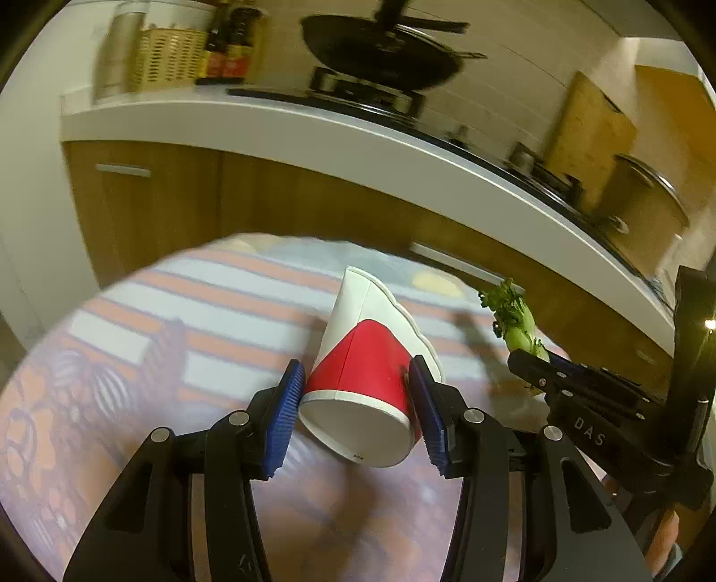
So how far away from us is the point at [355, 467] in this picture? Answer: 12.1 cm.
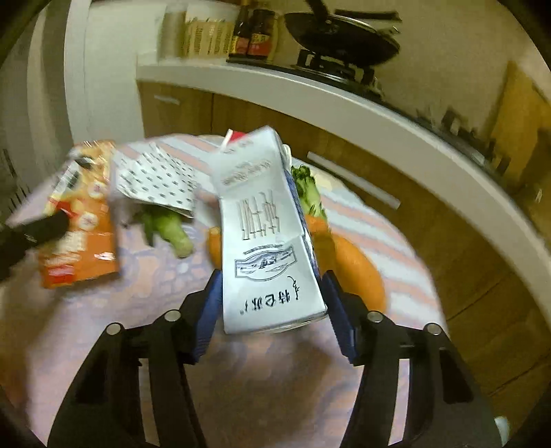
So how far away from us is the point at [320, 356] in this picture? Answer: 12.2 cm.
